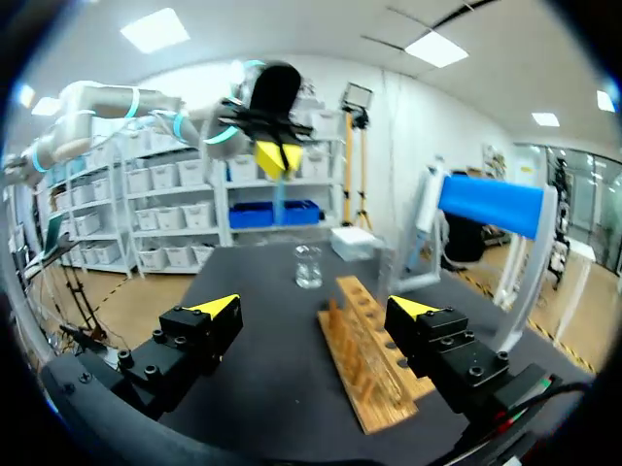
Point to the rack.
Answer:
(374, 356)

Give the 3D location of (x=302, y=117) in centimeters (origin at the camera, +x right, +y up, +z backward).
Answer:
(-11.5, 102.7, -173.4)

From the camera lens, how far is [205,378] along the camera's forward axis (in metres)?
0.20

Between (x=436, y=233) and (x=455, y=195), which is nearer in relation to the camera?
(x=455, y=195)

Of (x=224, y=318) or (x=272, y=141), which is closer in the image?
(x=224, y=318)

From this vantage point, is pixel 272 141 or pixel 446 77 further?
pixel 446 77

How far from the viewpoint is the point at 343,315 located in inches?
13.55

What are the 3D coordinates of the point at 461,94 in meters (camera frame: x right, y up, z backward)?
(2.565, 2.326, -2.323)

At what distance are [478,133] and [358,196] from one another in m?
3.10

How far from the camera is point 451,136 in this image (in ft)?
8.68

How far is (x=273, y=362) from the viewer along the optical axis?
254 millimetres

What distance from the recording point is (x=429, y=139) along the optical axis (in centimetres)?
258.0

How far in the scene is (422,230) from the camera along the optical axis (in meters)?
0.34

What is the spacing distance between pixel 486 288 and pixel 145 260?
3.65m

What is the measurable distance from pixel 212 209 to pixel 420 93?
3287mm

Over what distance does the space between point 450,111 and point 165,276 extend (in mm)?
4820

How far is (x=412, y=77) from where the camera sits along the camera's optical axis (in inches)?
88.75

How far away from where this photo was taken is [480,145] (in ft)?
9.29
